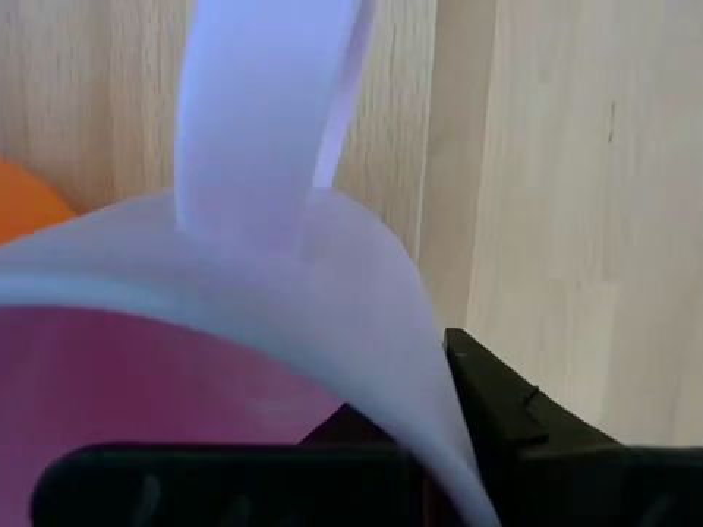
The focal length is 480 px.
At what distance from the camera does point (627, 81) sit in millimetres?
272

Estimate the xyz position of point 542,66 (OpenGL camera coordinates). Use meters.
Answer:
(0.115, 0.118, -0.276)

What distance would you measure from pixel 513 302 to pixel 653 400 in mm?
118

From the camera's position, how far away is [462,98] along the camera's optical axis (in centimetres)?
28.4

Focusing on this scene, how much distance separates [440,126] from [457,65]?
37 millimetres

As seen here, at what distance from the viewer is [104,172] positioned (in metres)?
0.314

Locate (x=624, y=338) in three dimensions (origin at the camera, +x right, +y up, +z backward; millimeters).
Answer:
(178, -49, -294)

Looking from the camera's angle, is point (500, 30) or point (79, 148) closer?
point (500, 30)

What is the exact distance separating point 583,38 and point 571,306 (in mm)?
164

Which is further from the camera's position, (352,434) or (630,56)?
(630,56)

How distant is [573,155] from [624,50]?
0.221ft

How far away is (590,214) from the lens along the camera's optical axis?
0.285 metres

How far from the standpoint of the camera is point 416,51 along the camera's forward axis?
0.929 feet

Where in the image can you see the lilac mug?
(226, 338)

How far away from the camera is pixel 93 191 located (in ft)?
1.040

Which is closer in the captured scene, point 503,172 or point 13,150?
point 503,172

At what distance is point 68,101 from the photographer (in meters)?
0.311

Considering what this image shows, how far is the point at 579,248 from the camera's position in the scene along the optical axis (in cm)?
28.9
